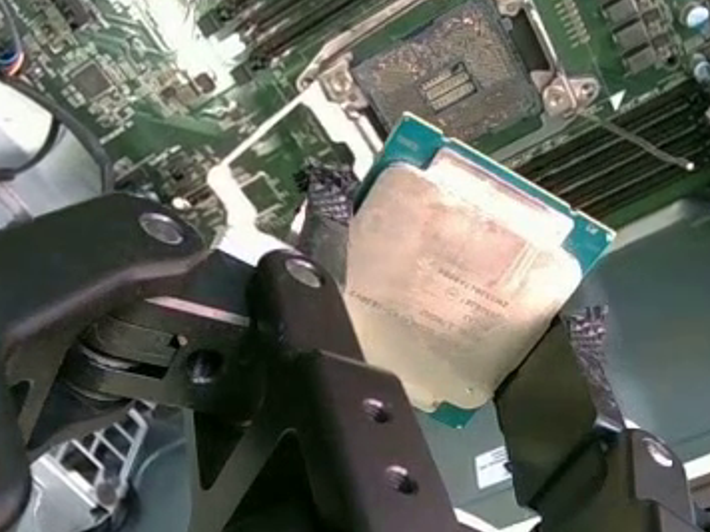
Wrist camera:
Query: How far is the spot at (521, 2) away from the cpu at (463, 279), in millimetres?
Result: 188 mm
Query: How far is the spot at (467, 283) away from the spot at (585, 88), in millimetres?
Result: 199 mm
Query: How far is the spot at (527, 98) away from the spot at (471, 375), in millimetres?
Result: 190 mm
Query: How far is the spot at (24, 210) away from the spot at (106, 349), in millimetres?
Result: 297 mm
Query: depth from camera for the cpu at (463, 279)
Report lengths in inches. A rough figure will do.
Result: 6 in
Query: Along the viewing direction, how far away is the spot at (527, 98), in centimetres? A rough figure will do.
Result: 31 cm
